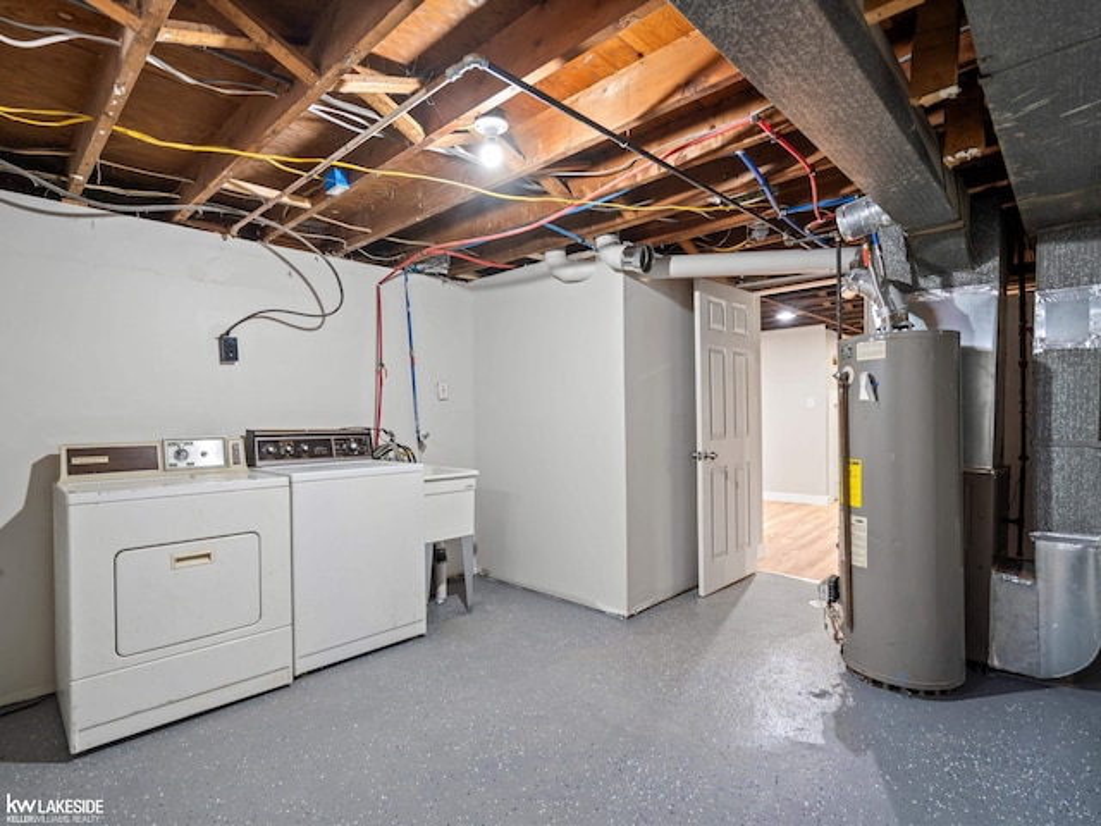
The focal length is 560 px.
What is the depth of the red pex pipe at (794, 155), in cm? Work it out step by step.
Edge pixels: (762, 116), (820, 224)
Physical size ≈ 42.0 cm
Size in pixels = √((820 − 762)² + (224 − 116)²) = 123 px
Distance = focal length × physical size ÷ size in pixels = 560 × 42.0 ÷ 123 = 191.2 cm
